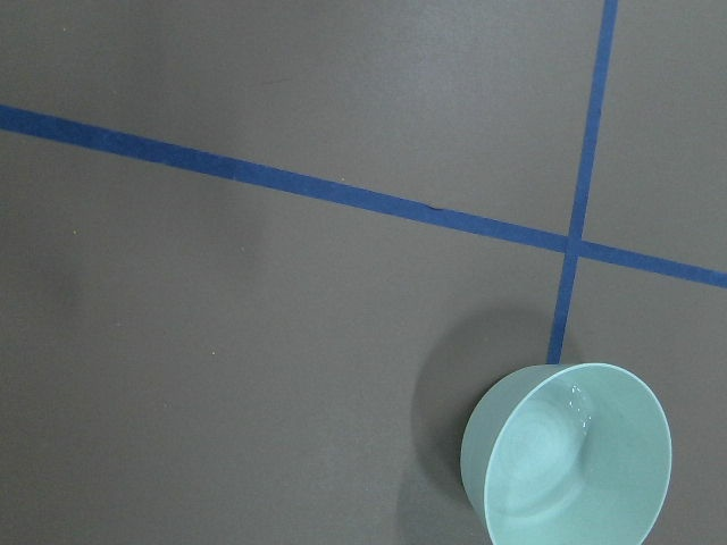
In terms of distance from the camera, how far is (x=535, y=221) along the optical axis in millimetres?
303

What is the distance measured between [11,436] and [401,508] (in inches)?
7.51

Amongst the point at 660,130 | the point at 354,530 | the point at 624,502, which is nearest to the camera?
the point at 354,530

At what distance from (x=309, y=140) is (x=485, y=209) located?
0.342 ft

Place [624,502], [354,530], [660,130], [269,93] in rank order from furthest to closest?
[660,130] > [624,502] > [354,530] > [269,93]

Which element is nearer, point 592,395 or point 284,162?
point 284,162

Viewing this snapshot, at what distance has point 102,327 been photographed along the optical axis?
23.2cm

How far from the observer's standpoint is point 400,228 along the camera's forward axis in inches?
10.84

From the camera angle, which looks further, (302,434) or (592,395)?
(592,395)

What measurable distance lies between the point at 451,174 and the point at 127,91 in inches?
6.34

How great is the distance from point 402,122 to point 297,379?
0.465 ft

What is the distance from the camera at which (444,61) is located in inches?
10.90

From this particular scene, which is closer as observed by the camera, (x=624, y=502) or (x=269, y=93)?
(x=269, y=93)

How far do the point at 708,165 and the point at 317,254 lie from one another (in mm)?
270

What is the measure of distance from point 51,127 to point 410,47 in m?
0.172

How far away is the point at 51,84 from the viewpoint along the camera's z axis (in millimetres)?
219

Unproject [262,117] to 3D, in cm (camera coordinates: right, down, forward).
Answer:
(-4.7, -7.4, 24.8)

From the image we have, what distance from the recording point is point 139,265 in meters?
0.235

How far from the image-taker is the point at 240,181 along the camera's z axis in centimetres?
24.7

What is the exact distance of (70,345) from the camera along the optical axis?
8.98 inches

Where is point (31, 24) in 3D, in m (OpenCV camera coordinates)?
(-0.136, -0.103, 0.215)

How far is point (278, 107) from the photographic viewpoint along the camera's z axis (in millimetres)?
250

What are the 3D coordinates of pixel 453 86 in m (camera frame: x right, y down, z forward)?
(0.048, -0.100, 0.280)
